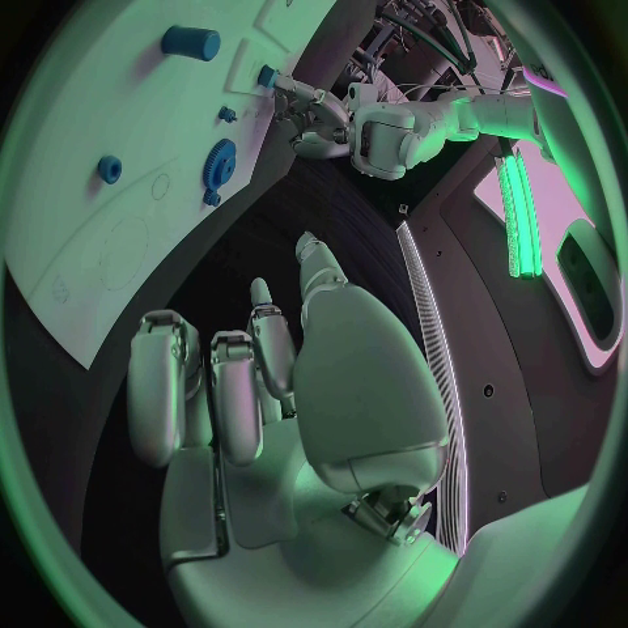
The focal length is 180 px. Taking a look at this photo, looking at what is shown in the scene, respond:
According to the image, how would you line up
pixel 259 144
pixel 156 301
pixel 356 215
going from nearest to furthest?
pixel 156 301 < pixel 259 144 < pixel 356 215

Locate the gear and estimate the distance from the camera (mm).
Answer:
[220, 160], 172 mm

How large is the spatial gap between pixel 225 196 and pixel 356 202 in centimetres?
215.6

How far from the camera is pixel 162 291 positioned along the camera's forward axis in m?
0.22

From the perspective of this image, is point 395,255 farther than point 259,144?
Yes

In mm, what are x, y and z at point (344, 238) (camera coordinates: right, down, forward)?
(310, -516, 1446)

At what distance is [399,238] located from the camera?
2.50 m

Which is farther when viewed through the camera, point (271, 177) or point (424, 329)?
point (424, 329)

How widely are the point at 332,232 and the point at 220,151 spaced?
4.264ft

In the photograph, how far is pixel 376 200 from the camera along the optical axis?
2.46m

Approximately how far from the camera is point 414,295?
6.197 ft

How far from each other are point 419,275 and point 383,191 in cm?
124.8

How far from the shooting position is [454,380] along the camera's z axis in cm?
112.3

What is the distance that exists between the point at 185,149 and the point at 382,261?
6.180 ft

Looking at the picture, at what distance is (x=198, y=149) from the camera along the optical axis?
5.48 inches

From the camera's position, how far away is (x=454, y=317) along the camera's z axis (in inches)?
52.14

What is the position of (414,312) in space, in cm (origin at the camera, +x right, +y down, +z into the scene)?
(114.3, -1.5, 171.6)

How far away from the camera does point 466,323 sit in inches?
47.00
